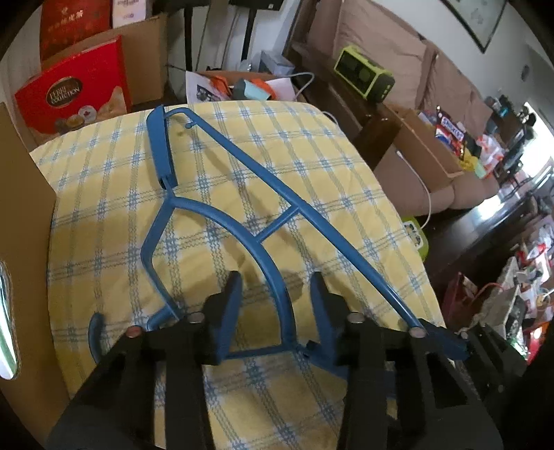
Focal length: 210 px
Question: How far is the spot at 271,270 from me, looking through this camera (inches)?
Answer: About 4.5 in.

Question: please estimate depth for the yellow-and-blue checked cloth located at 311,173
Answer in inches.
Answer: About 7.4 in.

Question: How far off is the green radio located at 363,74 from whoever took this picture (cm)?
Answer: About 35.8 cm.

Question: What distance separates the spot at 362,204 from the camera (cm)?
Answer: About 18.3 cm.

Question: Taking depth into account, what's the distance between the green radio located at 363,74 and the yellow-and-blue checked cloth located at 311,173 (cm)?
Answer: About 36.7 cm.

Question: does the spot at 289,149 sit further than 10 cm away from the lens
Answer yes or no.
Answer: Yes.

